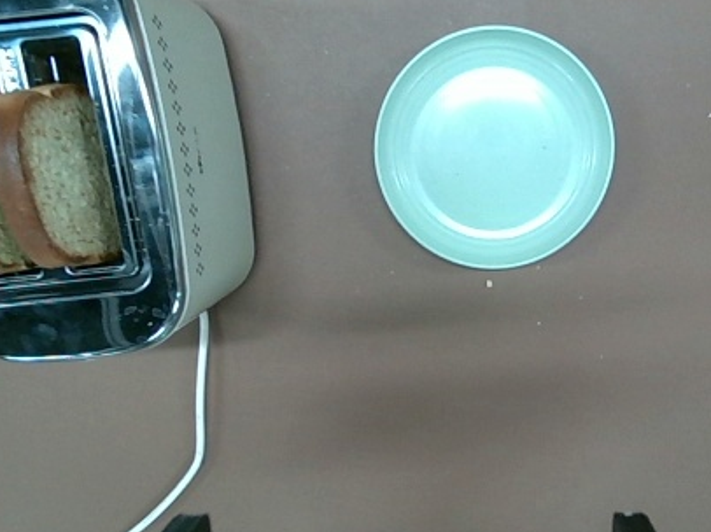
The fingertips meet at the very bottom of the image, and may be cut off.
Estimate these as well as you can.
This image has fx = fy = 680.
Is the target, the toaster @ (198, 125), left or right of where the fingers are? Left, judging by the image.
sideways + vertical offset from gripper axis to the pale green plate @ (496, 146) Go 4.3 centimeters right and 13.2 centimeters up.
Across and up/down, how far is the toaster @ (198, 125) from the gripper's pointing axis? The gripper should go 16.9 centimeters left and 13.6 centimeters up.
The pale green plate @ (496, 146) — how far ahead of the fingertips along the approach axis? About 42.6 centimeters.
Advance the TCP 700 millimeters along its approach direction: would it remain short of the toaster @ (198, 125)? Nope
